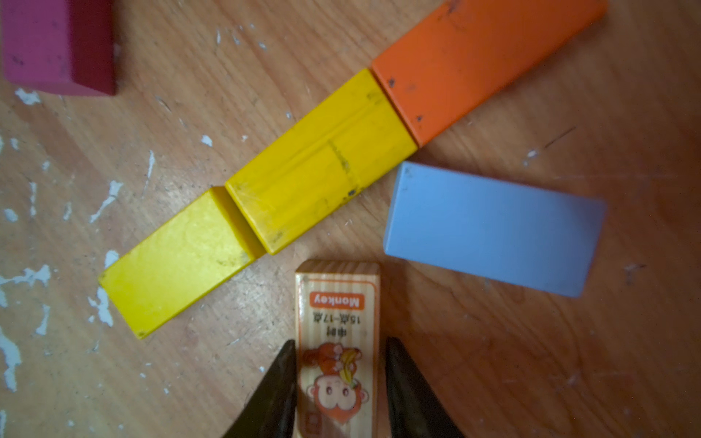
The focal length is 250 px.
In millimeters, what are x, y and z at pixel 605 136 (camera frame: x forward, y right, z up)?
(83, 89, 24)

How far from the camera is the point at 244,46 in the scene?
94mm

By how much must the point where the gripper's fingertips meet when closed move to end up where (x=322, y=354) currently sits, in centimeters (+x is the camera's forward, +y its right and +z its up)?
(-1.2, -0.8, 0.6)

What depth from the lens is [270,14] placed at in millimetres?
92

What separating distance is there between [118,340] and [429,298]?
14.0 cm

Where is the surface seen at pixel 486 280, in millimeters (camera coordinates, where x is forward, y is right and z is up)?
(92, 54, -23)

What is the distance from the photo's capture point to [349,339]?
0.082m

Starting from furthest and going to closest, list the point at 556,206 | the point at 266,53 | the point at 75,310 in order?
the point at 75,310, the point at 266,53, the point at 556,206

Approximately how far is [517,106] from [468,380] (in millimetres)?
97

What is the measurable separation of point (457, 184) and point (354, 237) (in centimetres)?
4.1

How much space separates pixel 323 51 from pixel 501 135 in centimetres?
7.0

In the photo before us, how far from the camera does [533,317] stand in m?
0.091

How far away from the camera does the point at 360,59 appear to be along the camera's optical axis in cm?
9.0

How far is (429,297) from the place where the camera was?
9.5 cm

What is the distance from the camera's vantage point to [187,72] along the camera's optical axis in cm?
9.7

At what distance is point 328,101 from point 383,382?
0.102 m

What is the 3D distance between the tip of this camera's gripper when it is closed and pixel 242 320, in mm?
45

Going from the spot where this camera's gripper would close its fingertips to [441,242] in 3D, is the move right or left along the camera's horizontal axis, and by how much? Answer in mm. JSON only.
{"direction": "right", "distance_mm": 31}

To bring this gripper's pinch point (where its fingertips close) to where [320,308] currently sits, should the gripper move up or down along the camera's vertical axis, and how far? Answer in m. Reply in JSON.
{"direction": "up", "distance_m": 0.021}

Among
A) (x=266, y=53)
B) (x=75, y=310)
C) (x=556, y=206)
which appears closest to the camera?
(x=556, y=206)

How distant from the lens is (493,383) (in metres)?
0.095

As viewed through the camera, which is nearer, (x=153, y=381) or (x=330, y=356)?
(x=330, y=356)

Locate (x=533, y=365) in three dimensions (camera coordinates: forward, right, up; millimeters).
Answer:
(93, 72, -54)

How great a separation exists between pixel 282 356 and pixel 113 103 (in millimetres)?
117

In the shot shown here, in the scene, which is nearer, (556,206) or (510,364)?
(556,206)

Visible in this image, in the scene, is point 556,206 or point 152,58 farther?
point 152,58

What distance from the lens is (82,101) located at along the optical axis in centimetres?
10.3
